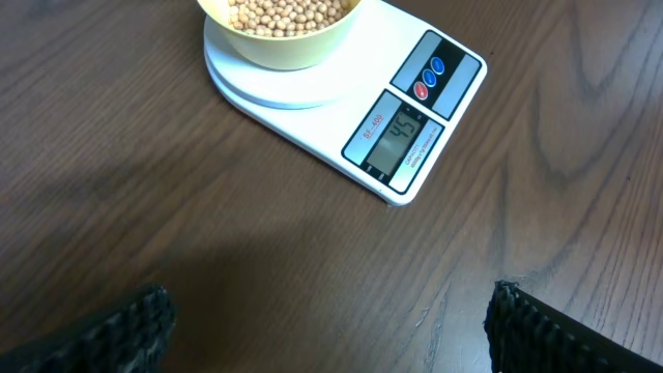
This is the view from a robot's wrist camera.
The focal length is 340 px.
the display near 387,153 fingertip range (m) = 0.167
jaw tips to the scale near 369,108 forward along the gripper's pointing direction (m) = 0.184
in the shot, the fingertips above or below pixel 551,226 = below
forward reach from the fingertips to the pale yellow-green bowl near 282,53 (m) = 0.161
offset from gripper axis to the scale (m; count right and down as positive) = (+0.027, -0.014)
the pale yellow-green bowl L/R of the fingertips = left
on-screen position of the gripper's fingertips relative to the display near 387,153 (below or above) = below
